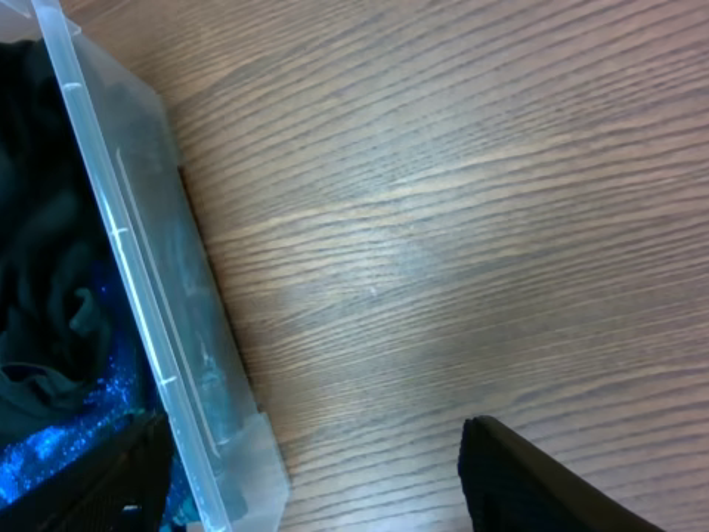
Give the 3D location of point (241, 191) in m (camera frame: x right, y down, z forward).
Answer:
(-0.088, -0.058, 0.364)

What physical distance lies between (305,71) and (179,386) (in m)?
0.24

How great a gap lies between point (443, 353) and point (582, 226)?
12.6 centimetres

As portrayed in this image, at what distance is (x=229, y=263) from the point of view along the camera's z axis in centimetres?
36.9

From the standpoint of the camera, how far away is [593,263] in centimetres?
33.0

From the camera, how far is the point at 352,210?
35.2 cm

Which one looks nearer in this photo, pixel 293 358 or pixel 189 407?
pixel 189 407

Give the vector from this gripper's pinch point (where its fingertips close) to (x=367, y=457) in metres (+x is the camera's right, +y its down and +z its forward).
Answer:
(0.017, 0.109, 0.266)

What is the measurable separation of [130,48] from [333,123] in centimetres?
18.1

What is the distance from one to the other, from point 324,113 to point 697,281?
0.27 metres

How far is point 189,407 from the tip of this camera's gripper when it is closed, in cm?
17.0

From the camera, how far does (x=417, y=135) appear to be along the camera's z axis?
34.3 centimetres

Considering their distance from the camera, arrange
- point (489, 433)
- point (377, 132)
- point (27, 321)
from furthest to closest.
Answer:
point (377, 132) > point (27, 321) > point (489, 433)

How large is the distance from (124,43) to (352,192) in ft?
0.74

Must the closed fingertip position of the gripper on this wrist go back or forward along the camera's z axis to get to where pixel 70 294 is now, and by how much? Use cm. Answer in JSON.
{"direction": "forward", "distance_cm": 15.6}

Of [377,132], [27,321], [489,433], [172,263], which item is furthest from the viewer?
[377,132]

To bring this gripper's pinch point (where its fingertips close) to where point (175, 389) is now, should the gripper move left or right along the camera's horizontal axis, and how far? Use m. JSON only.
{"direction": "left", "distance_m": 0.084}

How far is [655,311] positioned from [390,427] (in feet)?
0.63

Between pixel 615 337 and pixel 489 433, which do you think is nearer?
pixel 489 433

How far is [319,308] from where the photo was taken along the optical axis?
36.0 cm

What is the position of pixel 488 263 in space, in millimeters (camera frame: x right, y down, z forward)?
(91, -2, 340)

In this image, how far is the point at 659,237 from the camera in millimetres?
324

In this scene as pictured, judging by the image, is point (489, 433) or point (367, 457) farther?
point (367, 457)

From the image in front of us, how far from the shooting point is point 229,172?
1.197 ft

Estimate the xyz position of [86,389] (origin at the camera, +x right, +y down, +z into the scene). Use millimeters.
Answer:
(-143, 66, 243)

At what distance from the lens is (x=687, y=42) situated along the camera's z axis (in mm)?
315

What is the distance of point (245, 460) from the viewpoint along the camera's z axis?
1.035ft
